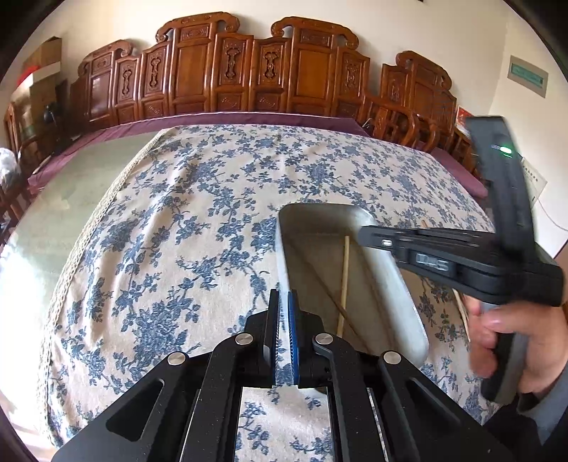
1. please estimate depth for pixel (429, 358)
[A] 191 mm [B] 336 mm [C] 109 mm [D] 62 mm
A
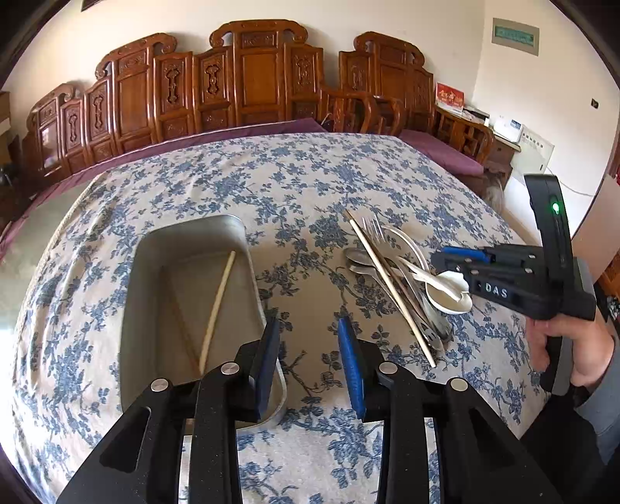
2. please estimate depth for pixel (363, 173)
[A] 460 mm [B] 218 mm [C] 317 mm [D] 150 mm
A
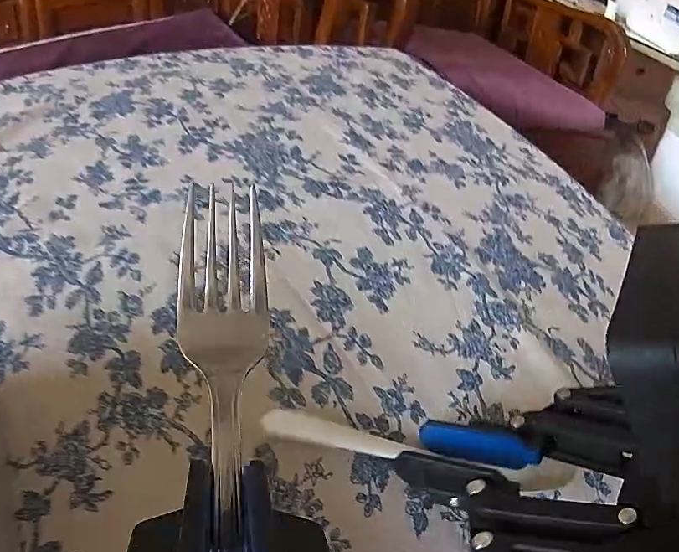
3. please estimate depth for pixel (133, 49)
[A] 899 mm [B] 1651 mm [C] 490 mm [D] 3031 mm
A
